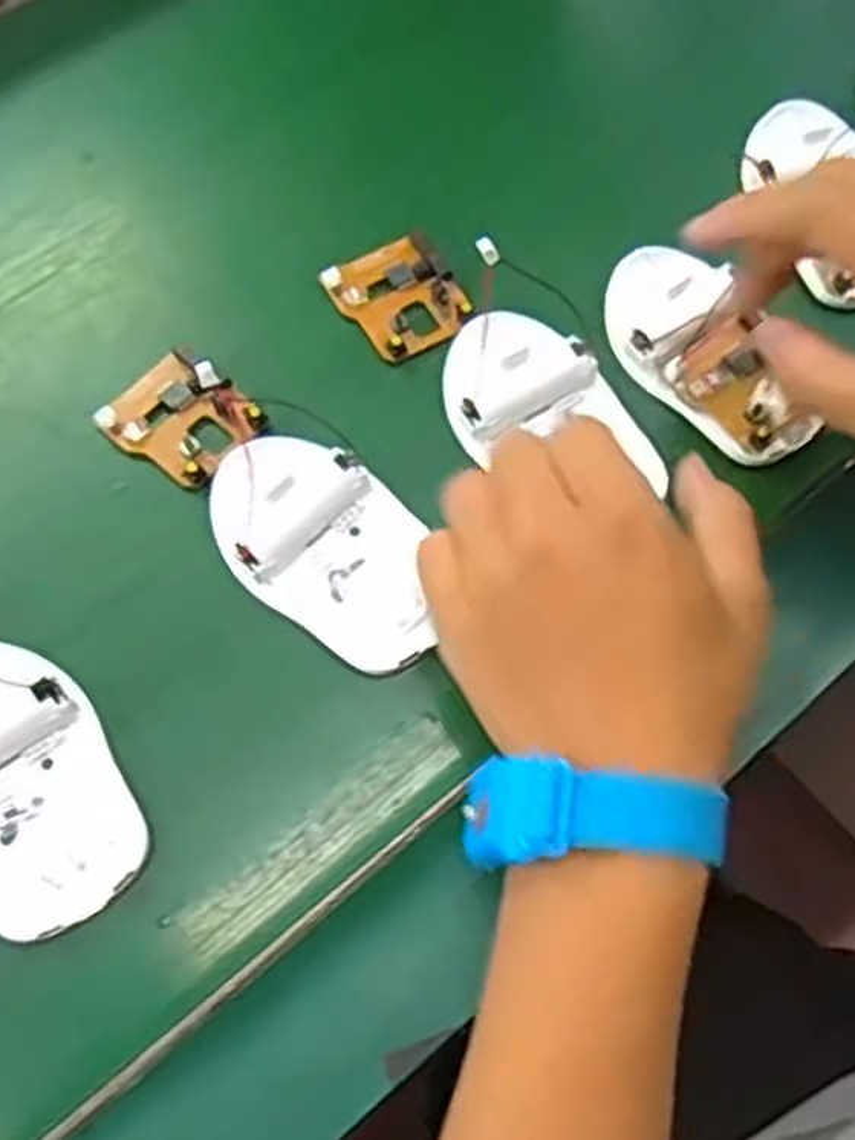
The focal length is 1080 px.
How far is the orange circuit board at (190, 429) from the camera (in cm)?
40.1
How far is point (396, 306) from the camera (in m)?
0.420
